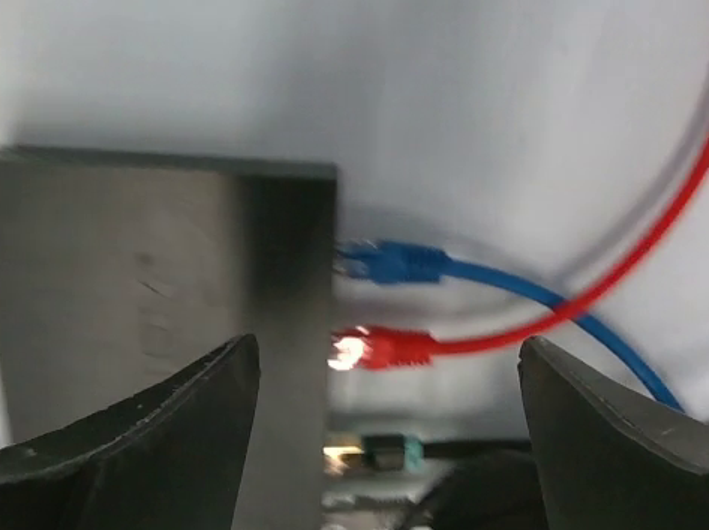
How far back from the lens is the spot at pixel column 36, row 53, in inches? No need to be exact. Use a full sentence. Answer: The spot at pixel column 36, row 53 lies at roughly 7 in from the camera.
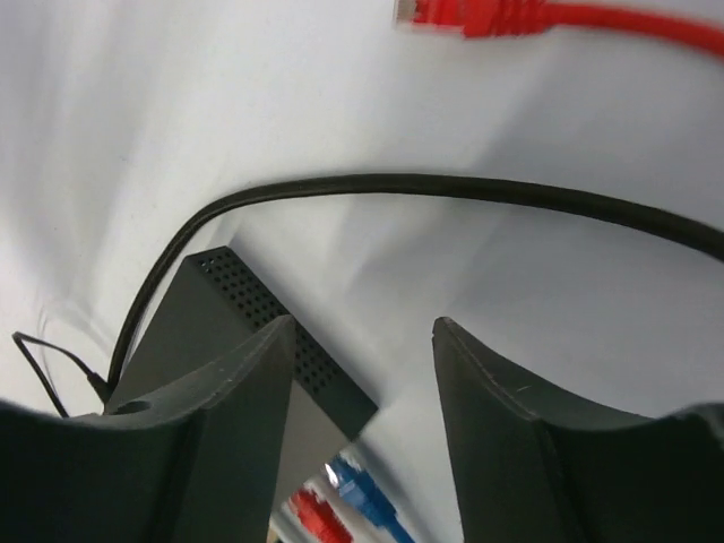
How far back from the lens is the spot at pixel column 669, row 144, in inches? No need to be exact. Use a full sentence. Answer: The spot at pixel column 669, row 144 lies at roughly 4 in from the camera.
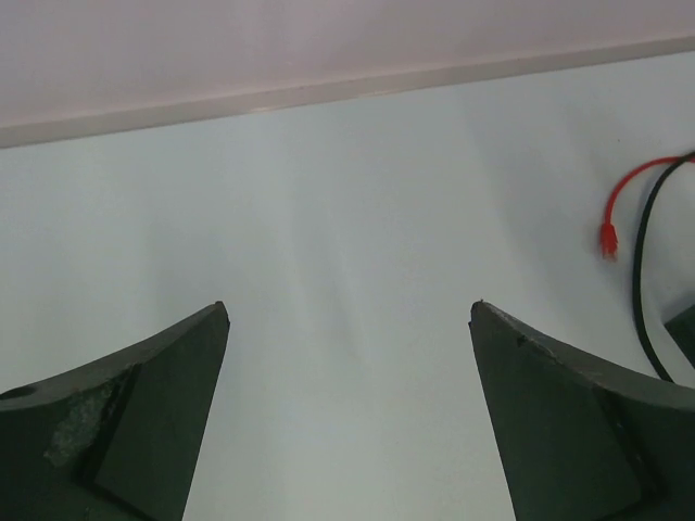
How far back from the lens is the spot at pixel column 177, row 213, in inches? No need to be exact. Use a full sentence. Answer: The spot at pixel column 177, row 213 lies at roughly 15 in from the camera.
